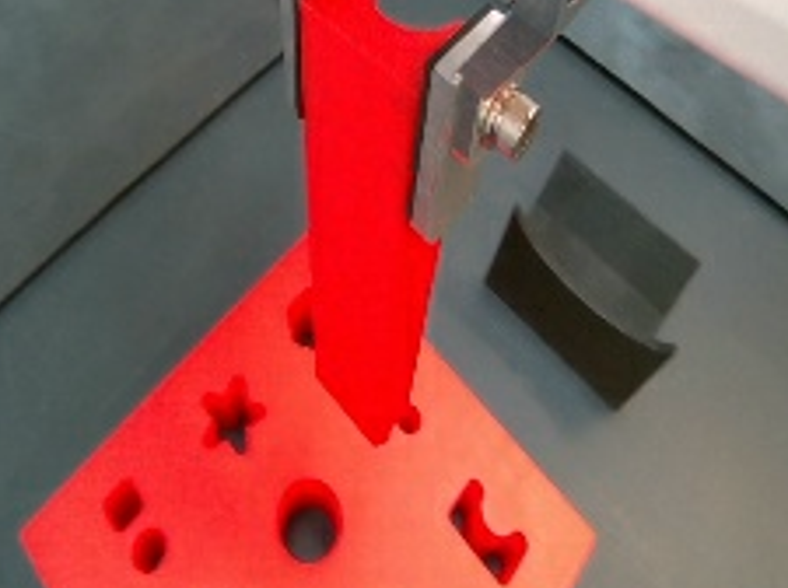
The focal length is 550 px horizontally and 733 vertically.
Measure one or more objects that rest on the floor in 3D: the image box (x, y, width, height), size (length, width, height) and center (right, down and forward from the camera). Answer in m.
- black curved block: [487, 154, 210, 252], [0.115, 0.111, 0.063], [0.151, -0.025, 0.423] m

